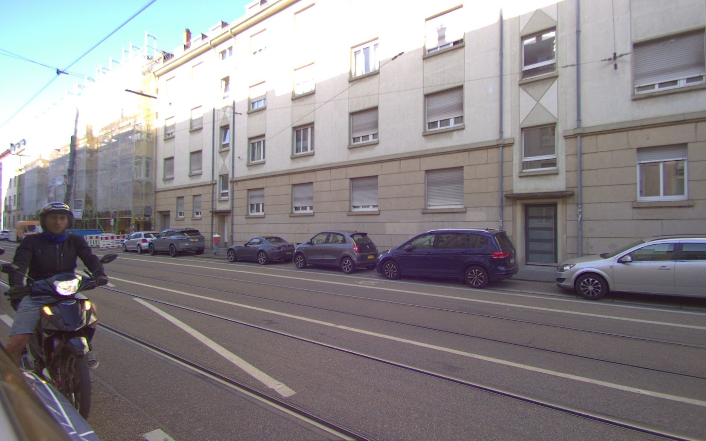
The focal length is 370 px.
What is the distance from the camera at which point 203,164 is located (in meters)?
26.7

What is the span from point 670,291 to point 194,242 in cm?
2105

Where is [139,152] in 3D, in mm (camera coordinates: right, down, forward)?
(-17970, -5565, 31621)

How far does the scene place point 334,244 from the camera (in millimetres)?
13865

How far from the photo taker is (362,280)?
1166 centimetres

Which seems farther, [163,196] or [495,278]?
[163,196]

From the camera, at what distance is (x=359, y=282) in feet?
36.8

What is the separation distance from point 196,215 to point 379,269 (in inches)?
785

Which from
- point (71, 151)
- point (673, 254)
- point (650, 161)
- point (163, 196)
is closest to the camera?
point (673, 254)

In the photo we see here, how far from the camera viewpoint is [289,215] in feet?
68.0

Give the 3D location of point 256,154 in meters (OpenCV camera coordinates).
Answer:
(-5.80, -4.01, 23.28)

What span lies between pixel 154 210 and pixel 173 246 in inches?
477

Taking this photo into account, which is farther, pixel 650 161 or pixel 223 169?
pixel 223 169

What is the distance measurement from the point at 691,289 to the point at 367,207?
12439 mm

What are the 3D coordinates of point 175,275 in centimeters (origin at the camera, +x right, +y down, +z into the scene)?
(-578, 183, 1233)

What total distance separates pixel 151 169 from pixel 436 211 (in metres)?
26.0

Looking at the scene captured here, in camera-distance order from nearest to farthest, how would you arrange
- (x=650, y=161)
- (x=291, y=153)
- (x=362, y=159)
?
(x=650, y=161) < (x=362, y=159) < (x=291, y=153)

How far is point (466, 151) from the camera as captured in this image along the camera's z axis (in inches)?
573

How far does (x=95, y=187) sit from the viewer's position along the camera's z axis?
131 feet

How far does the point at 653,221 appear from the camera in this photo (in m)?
11.0

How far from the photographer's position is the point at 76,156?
1517 inches

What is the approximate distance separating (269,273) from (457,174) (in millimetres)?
8360
